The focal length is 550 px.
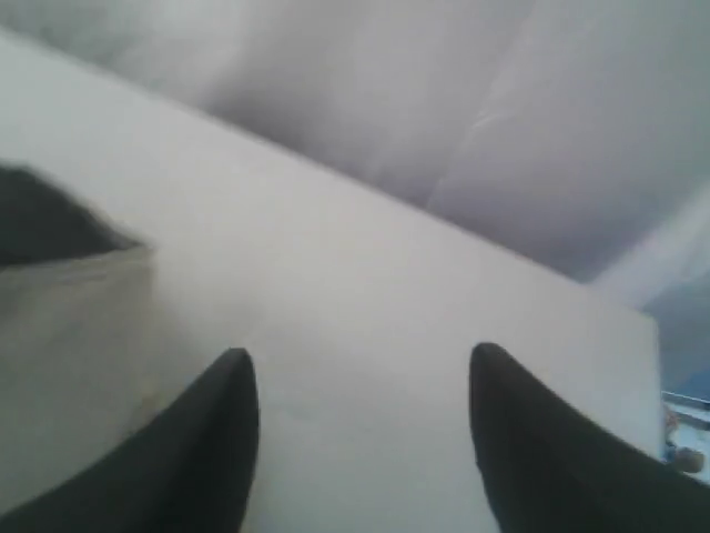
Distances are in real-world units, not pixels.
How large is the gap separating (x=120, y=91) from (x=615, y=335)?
0.551 metres

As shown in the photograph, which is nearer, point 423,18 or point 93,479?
point 93,479

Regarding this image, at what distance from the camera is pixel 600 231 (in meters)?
0.601

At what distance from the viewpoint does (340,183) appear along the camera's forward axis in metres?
0.562

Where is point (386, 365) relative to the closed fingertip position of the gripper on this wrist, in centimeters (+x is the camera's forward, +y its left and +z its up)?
(34.8, -2.6, -7.1)

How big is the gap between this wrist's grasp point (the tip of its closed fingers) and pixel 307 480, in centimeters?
31.7

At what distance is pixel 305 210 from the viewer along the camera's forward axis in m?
0.532

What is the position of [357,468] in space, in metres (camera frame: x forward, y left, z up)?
(0.417, -0.003, -0.170)

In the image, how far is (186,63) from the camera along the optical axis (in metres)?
0.617

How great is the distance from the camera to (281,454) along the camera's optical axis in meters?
0.407

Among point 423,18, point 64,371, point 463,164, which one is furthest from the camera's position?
point 463,164

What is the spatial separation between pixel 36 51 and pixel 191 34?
150 millimetres

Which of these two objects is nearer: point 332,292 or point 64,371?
point 64,371

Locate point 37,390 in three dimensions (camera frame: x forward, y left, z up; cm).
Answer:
(34.6, 19.9, -9.2)

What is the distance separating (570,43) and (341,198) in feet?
0.804

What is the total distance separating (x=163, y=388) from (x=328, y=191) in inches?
9.63

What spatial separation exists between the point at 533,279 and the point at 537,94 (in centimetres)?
18.6

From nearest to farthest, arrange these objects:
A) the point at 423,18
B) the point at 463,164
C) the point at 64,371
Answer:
the point at 64,371, the point at 423,18, the point at 463,164

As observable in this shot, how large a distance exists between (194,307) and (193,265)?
38mm

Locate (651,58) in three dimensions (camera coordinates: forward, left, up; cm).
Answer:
(43.5, -23.5, 14.6)

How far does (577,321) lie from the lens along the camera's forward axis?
55.2 centimetres

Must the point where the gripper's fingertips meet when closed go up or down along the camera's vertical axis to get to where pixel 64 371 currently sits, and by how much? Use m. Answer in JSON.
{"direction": "down", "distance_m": 0.054}

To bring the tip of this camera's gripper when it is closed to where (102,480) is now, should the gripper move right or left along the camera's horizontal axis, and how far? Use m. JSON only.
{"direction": "left", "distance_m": 0.034}

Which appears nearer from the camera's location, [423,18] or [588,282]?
[423,18]

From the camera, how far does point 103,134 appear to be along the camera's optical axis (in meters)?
0.514

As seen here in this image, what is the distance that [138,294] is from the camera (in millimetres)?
440

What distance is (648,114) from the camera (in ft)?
1.559
